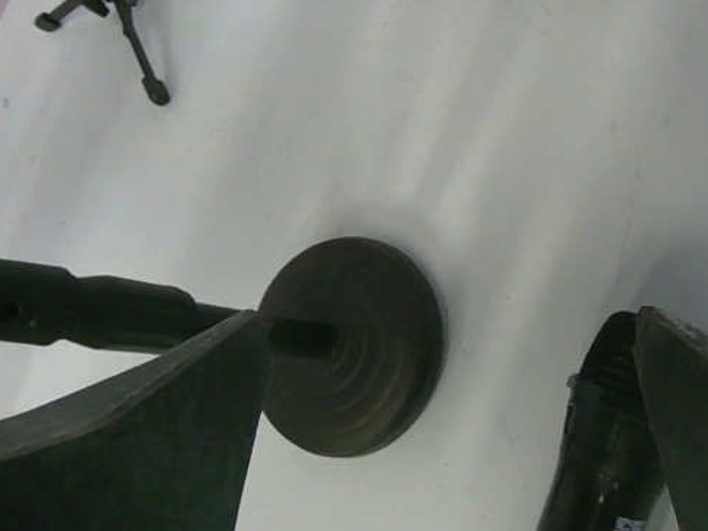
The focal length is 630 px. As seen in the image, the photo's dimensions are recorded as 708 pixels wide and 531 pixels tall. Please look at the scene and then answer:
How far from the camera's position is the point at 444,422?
0.966ft

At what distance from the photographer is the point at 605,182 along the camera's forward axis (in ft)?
0.90

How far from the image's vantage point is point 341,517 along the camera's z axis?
1.031 ft

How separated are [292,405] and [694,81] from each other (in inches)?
9.78

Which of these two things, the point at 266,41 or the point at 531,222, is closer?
the point at 531,222

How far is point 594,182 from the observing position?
279 millimetres

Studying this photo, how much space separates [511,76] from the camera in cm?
31.9

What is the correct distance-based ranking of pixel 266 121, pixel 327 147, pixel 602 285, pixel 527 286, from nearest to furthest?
pixel 602 285 < pixel 527 286 < pixel 327 147 < pixel 266 121

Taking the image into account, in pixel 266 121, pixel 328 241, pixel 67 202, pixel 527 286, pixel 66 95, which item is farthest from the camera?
pixel 66 95

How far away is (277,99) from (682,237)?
268 mm

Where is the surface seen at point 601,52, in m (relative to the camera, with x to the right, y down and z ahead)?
(0.122, -0.106, 0.292)

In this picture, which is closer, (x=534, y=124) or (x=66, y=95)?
(x=534, y=124)

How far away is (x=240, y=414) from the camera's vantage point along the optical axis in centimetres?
13.4

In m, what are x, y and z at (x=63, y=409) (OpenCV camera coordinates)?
(-0.040, 0.020, 0.095)

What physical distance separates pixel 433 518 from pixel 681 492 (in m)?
0.19

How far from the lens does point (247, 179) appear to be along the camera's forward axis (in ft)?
1.35

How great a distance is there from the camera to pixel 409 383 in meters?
0.30

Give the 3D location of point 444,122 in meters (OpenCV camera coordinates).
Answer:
(0.050, -0.078, 0.336)

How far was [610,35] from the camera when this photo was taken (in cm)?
29.2

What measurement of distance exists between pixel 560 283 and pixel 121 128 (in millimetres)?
370

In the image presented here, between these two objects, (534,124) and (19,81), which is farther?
(19,81)

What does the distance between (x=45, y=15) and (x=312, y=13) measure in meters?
0.30

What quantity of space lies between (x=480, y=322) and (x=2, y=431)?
234 mm
